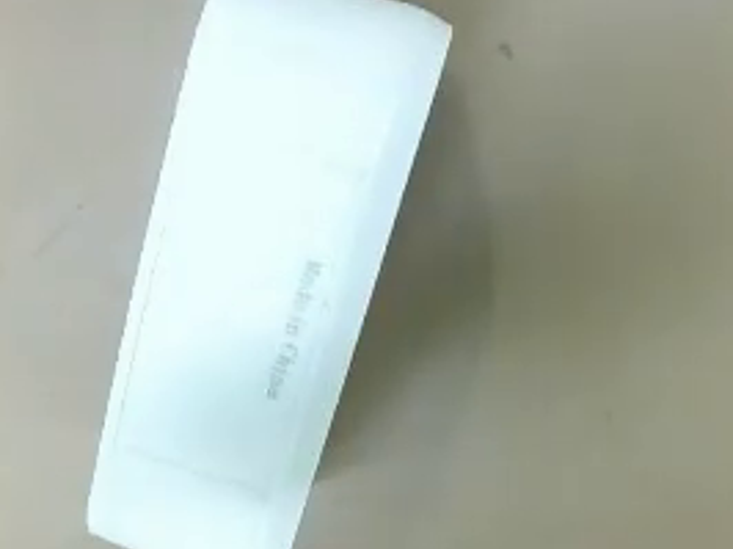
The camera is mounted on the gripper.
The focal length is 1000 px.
nearer to lens (pixel (524, 497) / the box seen at (271, 307)): the box seen at (271, 307)
nearer to lens (pixel (282, 48) / pixel (436, 307)): pixel (282, 48)
nearer to lens (pixel (478, 219) / pixel (378, 125)): pixel (378, 125)
pixel (720, 470) z-depth: 25 centimeters
pixel (467, 205) depth from viewpoint: 24 centimeters
straight-line distance the box seen at (271, 307) to pixel (524, 497): 11 centimeters
